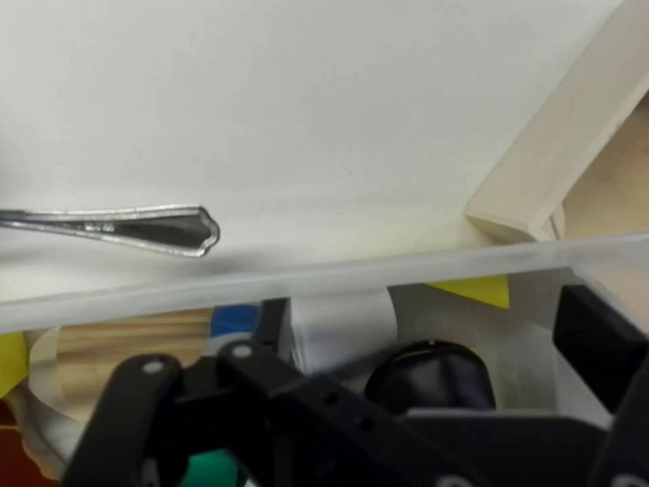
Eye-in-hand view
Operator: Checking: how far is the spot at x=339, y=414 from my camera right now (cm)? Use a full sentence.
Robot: The depth of the spot at x=339, y=414 is 8.7 cm.
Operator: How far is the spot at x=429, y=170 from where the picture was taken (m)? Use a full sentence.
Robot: The spot at x=429, y=170 lies at roughly 0.238 m from the camera.
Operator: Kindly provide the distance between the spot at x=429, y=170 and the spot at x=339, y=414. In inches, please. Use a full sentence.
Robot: The actual distance between the spot at x=429, y=170 and the spot at x=339, y=414 is close to 6.8 in.
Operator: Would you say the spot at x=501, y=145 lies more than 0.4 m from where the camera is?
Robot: no
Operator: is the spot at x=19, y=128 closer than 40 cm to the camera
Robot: yes
